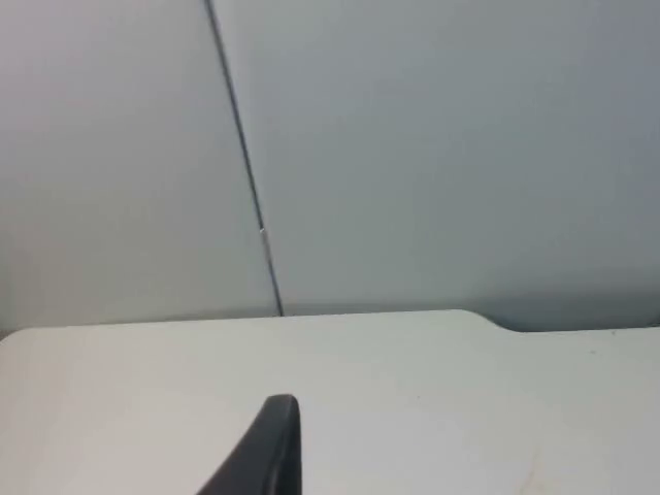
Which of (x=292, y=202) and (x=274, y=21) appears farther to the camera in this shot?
(x=292, y=202)

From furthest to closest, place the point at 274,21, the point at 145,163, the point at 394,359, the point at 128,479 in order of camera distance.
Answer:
the point at 394,359 > the point at 128,479 > the point at 145,163 > the point at 274,21

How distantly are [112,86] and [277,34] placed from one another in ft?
0.402

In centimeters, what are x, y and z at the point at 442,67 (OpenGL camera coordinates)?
(7.3, 12.9, -42.7)

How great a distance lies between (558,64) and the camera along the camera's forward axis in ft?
1.405

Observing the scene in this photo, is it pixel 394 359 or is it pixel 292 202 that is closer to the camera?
pixel 292 202

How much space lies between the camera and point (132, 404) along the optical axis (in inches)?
23.54

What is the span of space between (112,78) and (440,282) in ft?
1.172

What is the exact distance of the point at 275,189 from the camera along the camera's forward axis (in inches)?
20.26

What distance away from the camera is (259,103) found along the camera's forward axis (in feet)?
1.477

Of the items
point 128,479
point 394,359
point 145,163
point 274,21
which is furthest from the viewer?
point 394,359

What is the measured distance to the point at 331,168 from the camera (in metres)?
0.497

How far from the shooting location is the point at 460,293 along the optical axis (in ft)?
2.141

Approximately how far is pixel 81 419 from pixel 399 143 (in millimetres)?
385

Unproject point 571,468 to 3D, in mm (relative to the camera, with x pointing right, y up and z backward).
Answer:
(204, -180, -547)

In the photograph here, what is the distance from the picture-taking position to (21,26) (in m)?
0.400

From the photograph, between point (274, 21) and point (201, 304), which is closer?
point (274, 21)

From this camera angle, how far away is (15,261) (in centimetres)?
57.9

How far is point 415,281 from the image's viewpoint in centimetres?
63.1

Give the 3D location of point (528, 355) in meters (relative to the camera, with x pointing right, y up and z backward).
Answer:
(0.188, -0.093, -0.614)

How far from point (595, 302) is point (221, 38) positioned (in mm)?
473

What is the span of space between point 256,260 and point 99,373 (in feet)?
0.627

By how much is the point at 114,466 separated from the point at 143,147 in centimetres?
28.4
